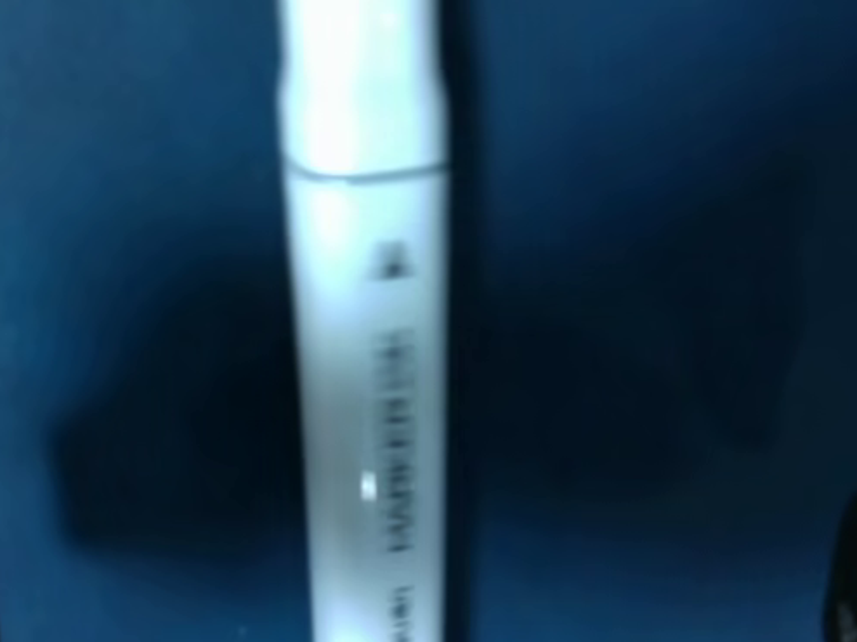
**please estimate depth for the pen
Use inches. A rough figure will do.**
4 in.

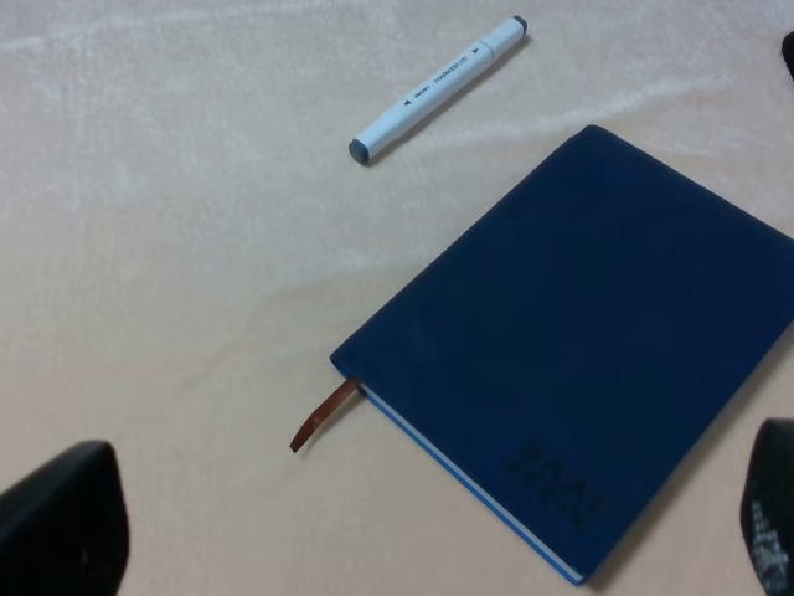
**please estimate depth for the navy notebook at [576, 355]
Options: 10 in | 14 in | 7 in | 5 in**
14 in

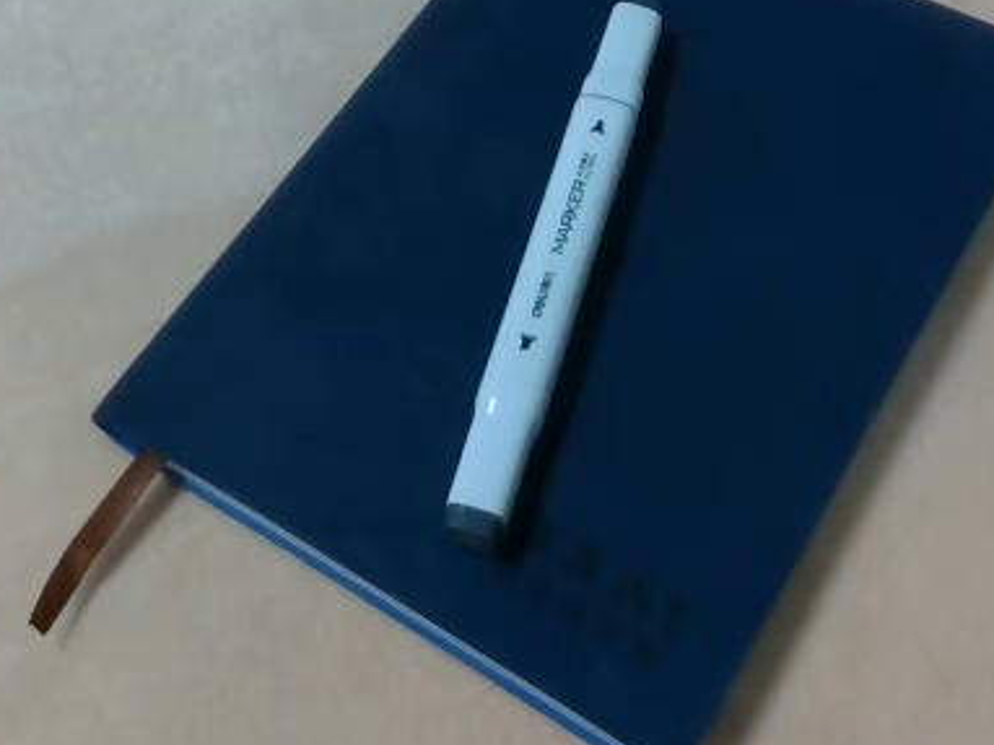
**please estimate depth for the notebook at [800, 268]
Options: 15 in | 9 in**
15 in

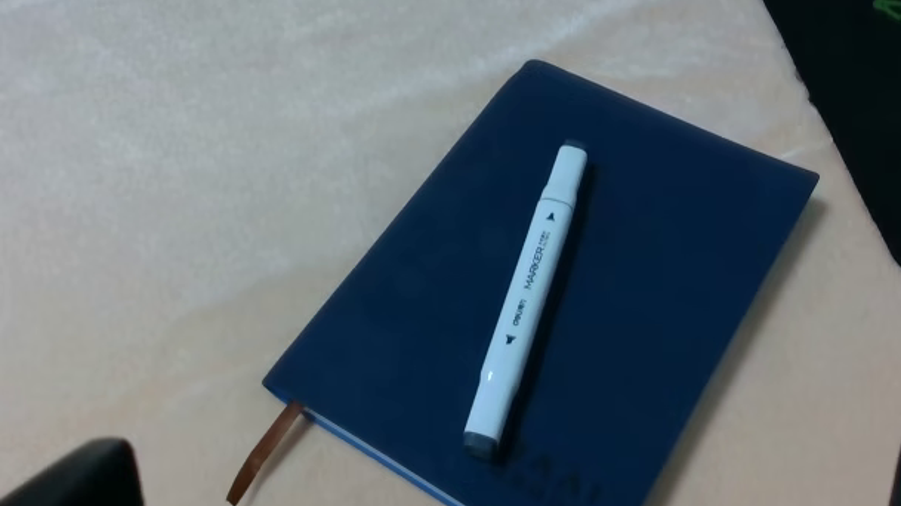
**please estimate depth for the notebook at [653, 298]
Options: 32 in | 15 in | 22 in**
15 in

